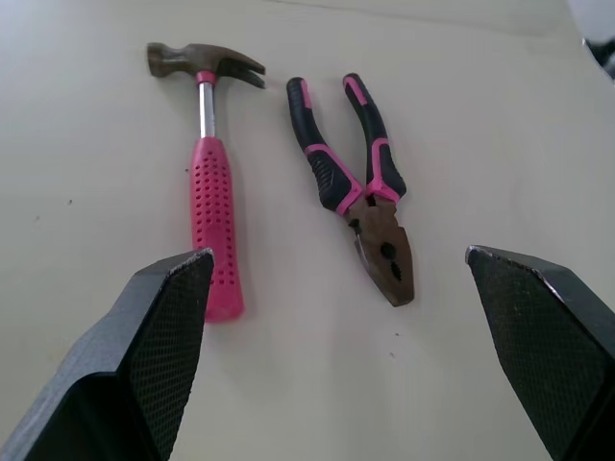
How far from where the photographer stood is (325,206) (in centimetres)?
20.7

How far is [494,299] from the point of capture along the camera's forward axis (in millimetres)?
90

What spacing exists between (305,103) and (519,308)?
184mm

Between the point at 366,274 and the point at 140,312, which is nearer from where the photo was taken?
the point at 140,312

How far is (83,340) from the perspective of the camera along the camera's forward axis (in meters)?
0.060

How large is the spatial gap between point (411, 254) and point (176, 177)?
137 mm

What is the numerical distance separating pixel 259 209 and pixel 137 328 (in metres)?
0.150

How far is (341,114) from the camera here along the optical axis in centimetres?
24.5

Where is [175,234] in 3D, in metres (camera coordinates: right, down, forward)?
(-0.068, 0.001, 0.195)

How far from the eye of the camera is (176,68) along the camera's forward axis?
0.236 m

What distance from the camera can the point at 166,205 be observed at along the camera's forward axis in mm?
202

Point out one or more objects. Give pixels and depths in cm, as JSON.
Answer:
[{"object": "pink-handled hammer", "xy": [213, 202], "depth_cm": 19.4}]

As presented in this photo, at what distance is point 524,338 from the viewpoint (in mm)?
78

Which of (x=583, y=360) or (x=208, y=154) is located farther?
(x=208, y=154)

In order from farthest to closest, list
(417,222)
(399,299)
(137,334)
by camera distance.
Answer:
(417,222)
(399,299)
(137,334)

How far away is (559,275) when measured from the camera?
0.072 meters

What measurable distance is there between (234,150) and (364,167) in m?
0.078

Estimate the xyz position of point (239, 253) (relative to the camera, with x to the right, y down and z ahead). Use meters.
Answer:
(-0.035, 0.010, 0.195)
